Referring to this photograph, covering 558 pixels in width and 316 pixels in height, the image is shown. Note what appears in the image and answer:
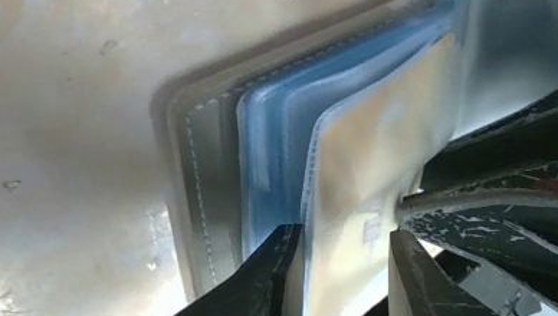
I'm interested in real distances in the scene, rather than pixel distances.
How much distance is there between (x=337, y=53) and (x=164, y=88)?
0.042m

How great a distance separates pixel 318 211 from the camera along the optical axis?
15.9cm

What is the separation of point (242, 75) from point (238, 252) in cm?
5.1

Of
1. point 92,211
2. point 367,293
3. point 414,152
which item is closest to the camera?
point 92,211

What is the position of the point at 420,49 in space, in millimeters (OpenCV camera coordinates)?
(36, -28, 156)

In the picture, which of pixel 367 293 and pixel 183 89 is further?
pixel 367 293

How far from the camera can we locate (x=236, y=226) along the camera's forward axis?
0.155 m

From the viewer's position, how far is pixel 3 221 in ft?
0.372

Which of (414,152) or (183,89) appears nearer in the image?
(183,89)

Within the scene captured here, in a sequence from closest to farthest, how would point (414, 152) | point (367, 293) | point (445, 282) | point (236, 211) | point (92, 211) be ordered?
point (445, 282), point (92, 211), point (236, 211), point (414, 152), point (367, 293)

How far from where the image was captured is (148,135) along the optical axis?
12.4cm

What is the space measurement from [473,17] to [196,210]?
91mm

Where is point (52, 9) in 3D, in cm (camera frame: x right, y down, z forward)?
(-3.4, -2.3, 9.9)

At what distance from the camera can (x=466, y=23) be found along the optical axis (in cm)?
16.6

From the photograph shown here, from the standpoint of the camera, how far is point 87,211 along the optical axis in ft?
0.407

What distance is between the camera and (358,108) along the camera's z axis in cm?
14.9

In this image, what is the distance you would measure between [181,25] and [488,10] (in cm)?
9.4

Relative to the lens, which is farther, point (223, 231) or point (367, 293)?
point (367, 293)

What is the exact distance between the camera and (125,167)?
0.124 metres

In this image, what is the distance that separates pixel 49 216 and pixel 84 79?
28 mm

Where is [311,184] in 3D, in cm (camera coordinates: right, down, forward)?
(0.8, 0.6, 15.2)

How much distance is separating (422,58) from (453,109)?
31 millimetres

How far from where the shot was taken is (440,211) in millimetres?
167
